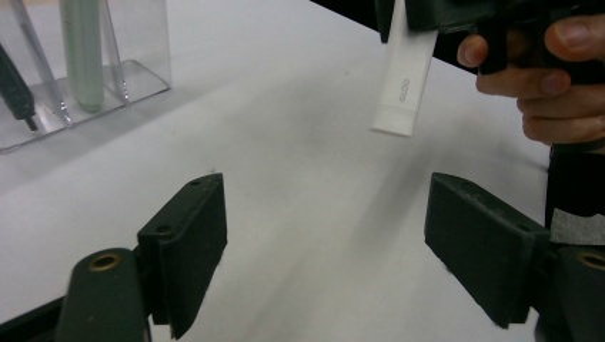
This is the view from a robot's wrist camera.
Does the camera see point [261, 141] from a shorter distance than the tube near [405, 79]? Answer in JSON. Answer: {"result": false}
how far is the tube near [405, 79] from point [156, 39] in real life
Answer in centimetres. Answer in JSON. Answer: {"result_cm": 18.0}
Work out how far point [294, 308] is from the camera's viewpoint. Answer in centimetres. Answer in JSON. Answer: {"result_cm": 16.0}
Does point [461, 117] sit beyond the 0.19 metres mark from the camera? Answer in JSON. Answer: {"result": true}
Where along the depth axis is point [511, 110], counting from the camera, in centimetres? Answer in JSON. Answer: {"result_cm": 37.4}
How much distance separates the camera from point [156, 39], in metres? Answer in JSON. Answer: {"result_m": 0.224}
